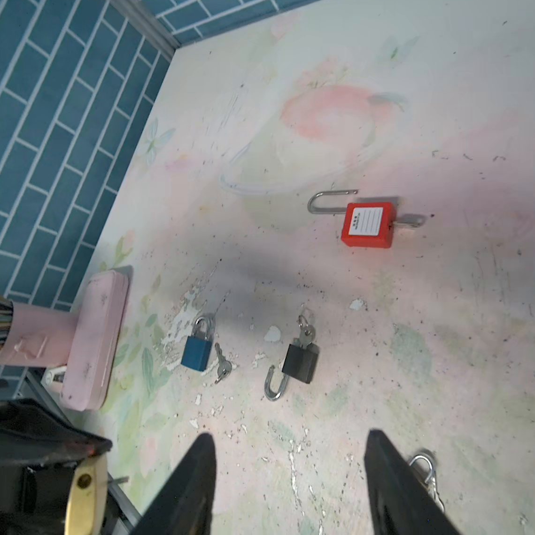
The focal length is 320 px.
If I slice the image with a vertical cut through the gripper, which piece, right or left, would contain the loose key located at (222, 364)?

left

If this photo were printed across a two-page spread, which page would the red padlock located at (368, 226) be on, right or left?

right

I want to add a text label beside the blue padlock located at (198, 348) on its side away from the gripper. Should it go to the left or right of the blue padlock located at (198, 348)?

left

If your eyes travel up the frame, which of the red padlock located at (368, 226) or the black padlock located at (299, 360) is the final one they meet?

the red padlock

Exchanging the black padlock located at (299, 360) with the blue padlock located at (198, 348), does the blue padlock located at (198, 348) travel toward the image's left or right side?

right

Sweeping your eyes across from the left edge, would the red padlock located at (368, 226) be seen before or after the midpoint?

after

